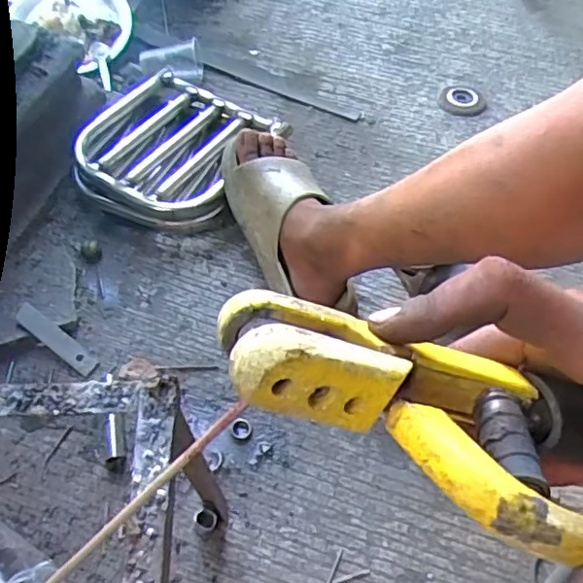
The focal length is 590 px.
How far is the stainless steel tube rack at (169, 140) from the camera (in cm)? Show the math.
Endpoints: (74, 177), (290, 128)
Physical span ≈ 32.5 cm
Span in the image = √((290 − 74)² + (177 − 128)²) = 221 px
Distance from the camera = focal length × physical span ÷ span in the image = 590 × 32.5 ÷ 221 = 86.8 cm
